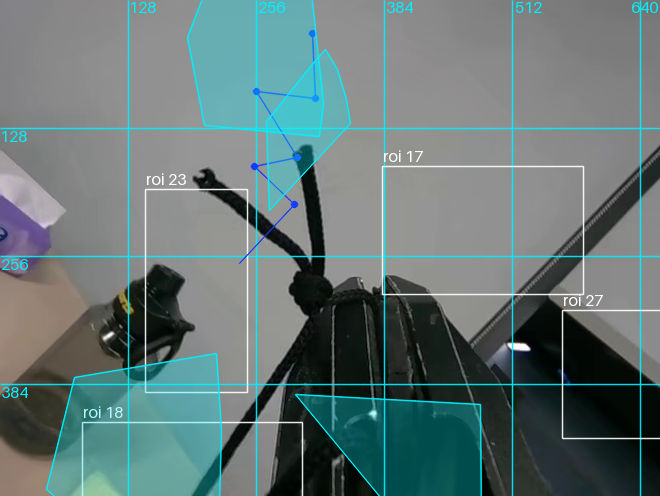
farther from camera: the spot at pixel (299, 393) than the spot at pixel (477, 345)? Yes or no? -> No
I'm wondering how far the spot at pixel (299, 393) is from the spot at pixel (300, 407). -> Roughly 0.003 m
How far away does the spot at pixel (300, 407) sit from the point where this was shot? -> Roughly 0.063 m
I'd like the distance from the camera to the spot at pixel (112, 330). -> Roughly 0.296 m
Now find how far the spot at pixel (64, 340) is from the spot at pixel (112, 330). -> Roughly 0.042 m
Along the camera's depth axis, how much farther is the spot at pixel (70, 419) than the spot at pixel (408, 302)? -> Roughly 0.231 m
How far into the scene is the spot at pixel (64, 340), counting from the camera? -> Roughly 0.303 m
